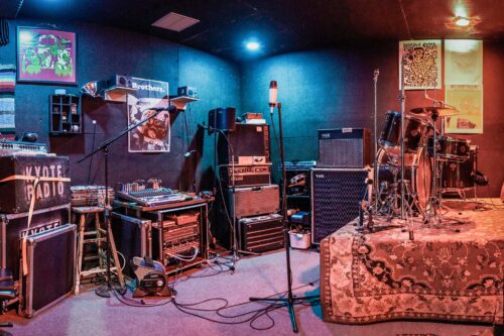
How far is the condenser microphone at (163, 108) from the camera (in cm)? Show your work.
Edges: (149, 109), (177, 108)
Actual span parallel to the image plane ≈ 25.8 cm
Span in pixels = √((177 - 149)² + (109 - 108)²) = 28 px
Focal length ≈ 380 px
Depth = focal length × actual span / span in pixels = 380 × 25.8 / 28 = 350.1 cm
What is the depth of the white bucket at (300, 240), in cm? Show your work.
Edges: (289, 240), (310, 240)
Actual span parallel to the image plane ≈ 27.1 cm
Span in pixels = 310 - 289 = 21 px
Depth = focal length × actual span / span in pixels = 380 × 27.1 / 21 = 490.4 cm
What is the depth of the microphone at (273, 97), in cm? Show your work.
Edges: (272, 80), (272, 114)
Actual span parallel to the image plane ≈ 24.6 cm
Span in pixels = 114 - 80 = 34 px
Depth = focal length × actual span / span in pixels = 380 × 24.6 / 34 = 274.9 cm
